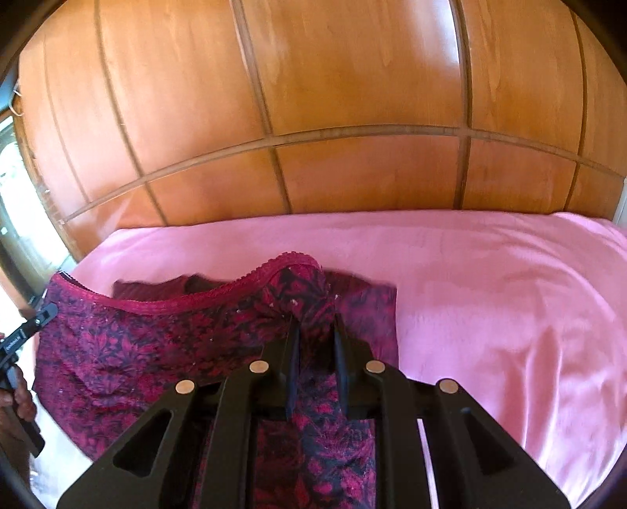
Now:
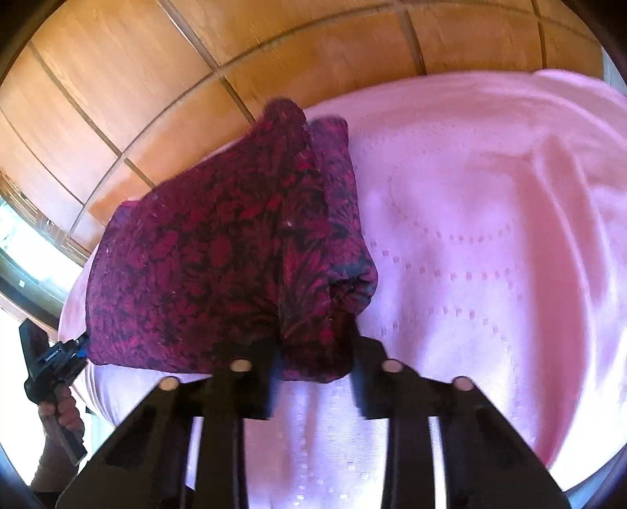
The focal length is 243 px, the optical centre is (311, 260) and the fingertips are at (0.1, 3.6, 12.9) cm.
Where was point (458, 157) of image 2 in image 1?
[474, 353]
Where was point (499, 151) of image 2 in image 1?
[504, 347]
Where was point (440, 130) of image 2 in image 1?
[467, 319]
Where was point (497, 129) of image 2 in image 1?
[509, 323]
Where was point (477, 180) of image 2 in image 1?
[481, 378]
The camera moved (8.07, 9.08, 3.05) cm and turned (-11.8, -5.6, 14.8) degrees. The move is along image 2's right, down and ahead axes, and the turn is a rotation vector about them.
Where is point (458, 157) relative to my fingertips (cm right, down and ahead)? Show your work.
In image 1: (474, 353)
Lens distortion: too large to triangulate
Depth ≈ 15.8 cm
Right of the camera ≈ 12.0 cm
Down from the camera ≈ -8.4 cm
From the fingertips = (right, down, depth) - fingertips = (12.0, -8.4, 15.8) - (0.1, 3.6, 12.9) = (11.9, -12.0, 2.9) cm
Would closing now pinch that exact spot? no
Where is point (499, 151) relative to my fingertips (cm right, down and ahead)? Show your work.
In image 1: (504, 347)
Lens distortion: too large to triangulate
Depth ≈ 14.2 cm
Right of the camera ≈ 15.8 cm
Down from the camera ≈ -9.2 cm
From the fingertips = (right, down, depth) - fingertips = (15.8, -9.2, 14.2) - (0.1, 3.6, 12.9) = (15.7, -12.8, 1.3) cm
Would closing now pinch that exact spot? no
